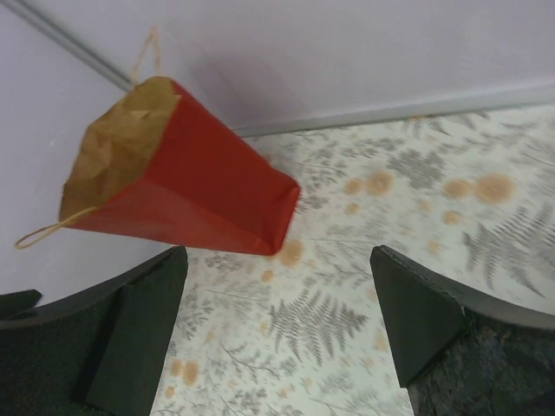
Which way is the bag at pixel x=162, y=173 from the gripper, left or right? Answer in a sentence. Relative to my fingers, the bag at pixel x=162, y=173 is on my left.
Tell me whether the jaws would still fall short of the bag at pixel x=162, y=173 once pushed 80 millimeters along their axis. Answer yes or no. yes
